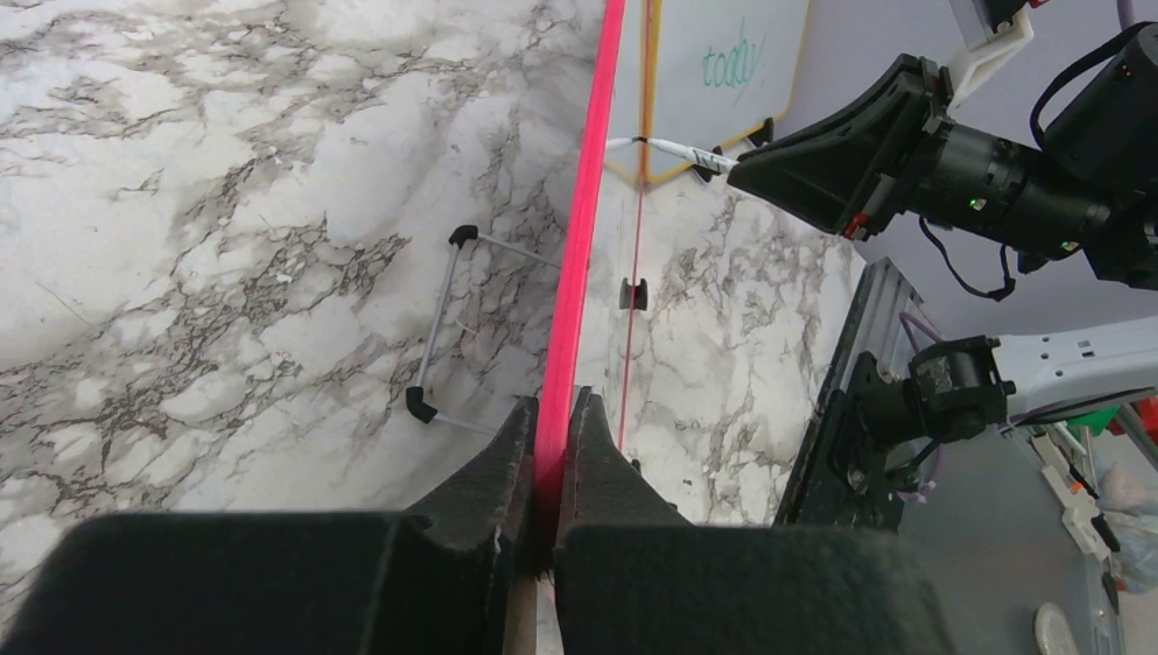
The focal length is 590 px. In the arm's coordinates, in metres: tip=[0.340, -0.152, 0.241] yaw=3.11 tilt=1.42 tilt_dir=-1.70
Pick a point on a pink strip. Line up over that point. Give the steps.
Pink strip: at (576, 255)
Spot straight below the gripper: (346, 548)
Error right in the image ≈ -0.016 m (as if seen from straight overhead; perspective puts the point's pixel right of the landing spot)
Error up in the image ≈ 0.019 m
Image right, in the arm's axes = (cos(yaw), sin(yaw)) = (cos(3.11), sin(3.11)) = (-1.000, 0.032)
Image up, in the arm's axes = (-sin(yaw), cos(yaw)) = (-0.032, -1.000)
Move = error right * image right + error up * image up = -0.016 * (-1.000, 0.032) + 0.019 * (-0.032, -1.000) = (0.015, -0.020) m
New position = tip + move = (0.340, -0.152) + (0.015, -0.020) = (0.355, -0.172) m
Length of the move = sqrt(0.015^2 + (-0.020)^2) = 0.025 m
Lined up before moving (within 0.02 m)? 0.025 >= 0.02, so no
